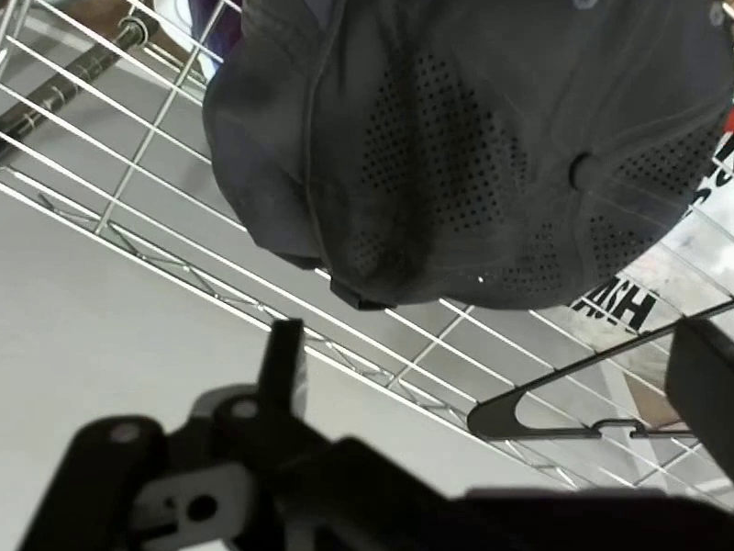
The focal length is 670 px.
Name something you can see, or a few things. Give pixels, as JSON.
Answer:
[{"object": "black hanger", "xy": [499, 419]}, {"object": "cap", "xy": [492, 118]}]

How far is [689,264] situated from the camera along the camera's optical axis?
0.718m

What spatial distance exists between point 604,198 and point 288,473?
0.216 m

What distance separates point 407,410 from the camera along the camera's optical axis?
0.902m

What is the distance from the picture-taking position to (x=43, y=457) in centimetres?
63.7

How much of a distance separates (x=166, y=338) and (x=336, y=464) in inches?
29.92

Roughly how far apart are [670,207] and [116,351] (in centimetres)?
64.8

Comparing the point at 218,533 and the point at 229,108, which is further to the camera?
the point at 229,108

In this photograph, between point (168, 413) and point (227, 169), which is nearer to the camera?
point (227, 169)

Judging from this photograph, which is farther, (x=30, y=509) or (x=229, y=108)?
(x=30, y=509)

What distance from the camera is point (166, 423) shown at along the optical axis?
722 millimetres

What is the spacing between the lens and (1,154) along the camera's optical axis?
421 mm

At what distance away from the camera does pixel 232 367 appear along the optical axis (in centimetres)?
82.5

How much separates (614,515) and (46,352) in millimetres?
739

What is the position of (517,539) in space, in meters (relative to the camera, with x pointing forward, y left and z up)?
(0.085, -0.019, -0.033)

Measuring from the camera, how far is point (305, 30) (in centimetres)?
27.4

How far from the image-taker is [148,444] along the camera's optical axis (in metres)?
0.104

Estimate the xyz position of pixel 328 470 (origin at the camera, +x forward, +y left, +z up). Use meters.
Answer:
(0.092, 0.005, -0.027)
